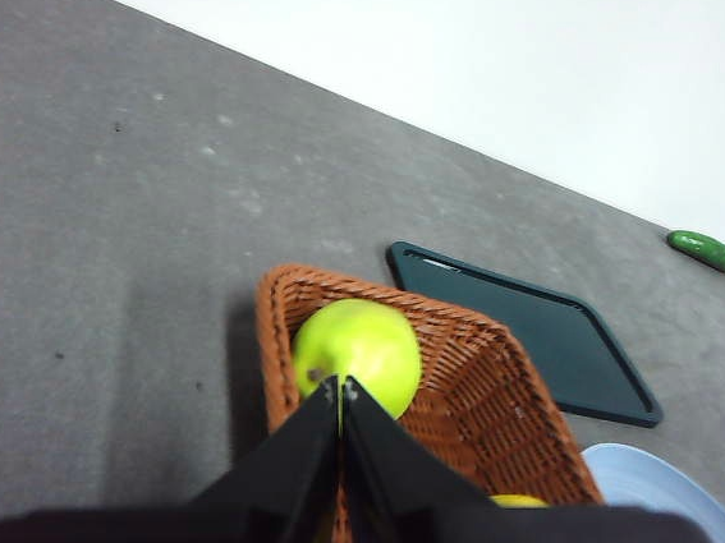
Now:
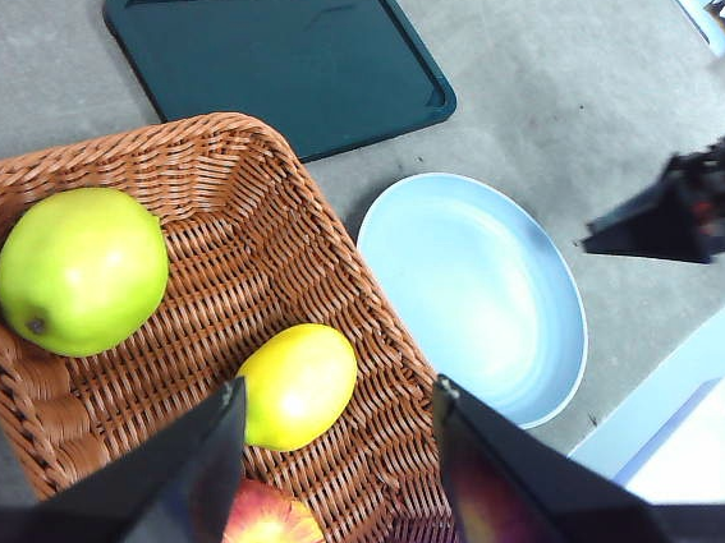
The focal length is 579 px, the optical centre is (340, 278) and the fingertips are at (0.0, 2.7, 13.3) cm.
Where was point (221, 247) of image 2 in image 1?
[439, 423]
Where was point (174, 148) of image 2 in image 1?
[434, 320]
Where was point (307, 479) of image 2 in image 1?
out of view
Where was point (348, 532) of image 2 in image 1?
out of view
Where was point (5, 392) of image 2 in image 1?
[285, 400]
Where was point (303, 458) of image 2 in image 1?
out of view
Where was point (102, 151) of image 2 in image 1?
[388, 295]
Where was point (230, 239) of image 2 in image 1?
[448, 421]
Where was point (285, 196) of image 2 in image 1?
[515, 392]
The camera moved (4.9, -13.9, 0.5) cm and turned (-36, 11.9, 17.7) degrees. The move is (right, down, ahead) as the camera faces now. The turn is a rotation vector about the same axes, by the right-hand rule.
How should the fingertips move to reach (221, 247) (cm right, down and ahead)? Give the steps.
In image 1: (439, 423)
Lens distortion: small
Corrected for the turn = (439, 423) rotated by (36, -11.9, -17.7) degrees = (299, 30)
Disparity in y = 30 − 247 = -217 px
Pixels from centre = 30 − 278 = -248 px
Depth = (focal length × move down − pixels from centre × move ahead) / disparity = (579 × (-13.9) − (-248) × 0.5) / (-217) = (-8048.1 − (-124)) / (-217) = -7924.1 / (-217) = 36.5 cm
Right of the camera = (x − centre x) × depth / focal length = (221 − 340) × 36.5 / 579 = -7.5 cm
Down from the camera = (y − centre y) × depth / focal length = (247 − 278) × 36.5 / 579 = -2.0 cm
Offset = (right, down, depth) − fingertips = (-7.5, -2.0, 36.5) − (0.0, 2.7, 13.3) = (-7.5, -4.7, 23.2) cm
Would the fingertips close on that exact spot? no
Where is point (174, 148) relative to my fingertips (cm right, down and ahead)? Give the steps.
In image 1: (434, 320)
Lens distortion: small
Corrected for the turn = (434, 320) rotated by (36, -11.9, -17.7) degrees = (262, -92)
Disparity in y = -92 − 148 = -240 px
Pixels from centre = -92 − 278 = -370 px
Depth = (focal length × move down − pixels from centre × move ahead) / disparity = (579 × (-13.9) − (-370) × 0.5) / (-240) = (-8048.1 − (-185)) / (-240) = -7863.1 / (-240) = 32.8 cm
Right of the camera = (x − centre x) × depth / focal length = (174 − 340) × 32.8 / 579 = -9.4 cm
Down from the camera = (y − centre y) × depth / focal length = (148 − 278) × 32.8 / 579 = -7.4 cm
Offset = (right, down, depth) − fingertips = (-9.4, -7.4, 32.8) − (0.0, 2.7, 13.3) = (-9.4, -10.1, 19.5) cm
Would the fingertips close on that exact spot? no
